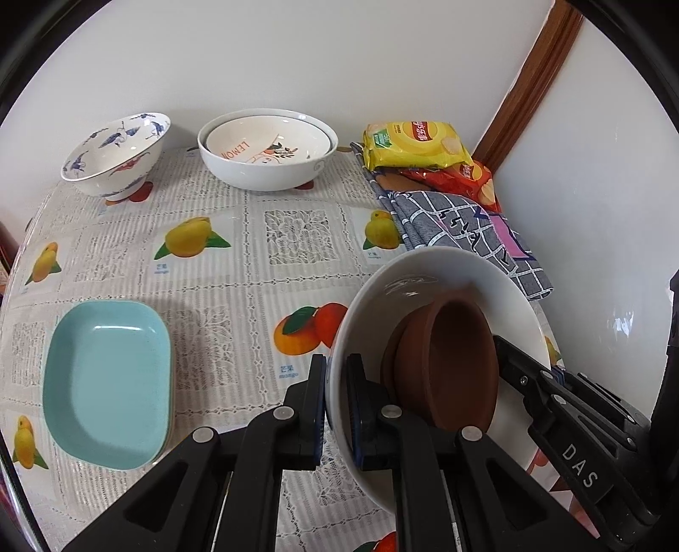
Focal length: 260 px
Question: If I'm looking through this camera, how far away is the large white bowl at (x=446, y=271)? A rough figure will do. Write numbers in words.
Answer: Five inches

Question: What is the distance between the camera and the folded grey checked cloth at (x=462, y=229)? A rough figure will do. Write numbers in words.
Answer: Thirteen inches

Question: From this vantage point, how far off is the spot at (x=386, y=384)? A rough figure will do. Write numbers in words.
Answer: Four inches

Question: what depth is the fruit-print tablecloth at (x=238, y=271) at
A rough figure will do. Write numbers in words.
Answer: Ten inches

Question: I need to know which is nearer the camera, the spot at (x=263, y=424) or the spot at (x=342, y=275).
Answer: The spot at (x=263, y=424)

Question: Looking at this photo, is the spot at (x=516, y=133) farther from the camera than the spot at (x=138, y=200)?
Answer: Yes

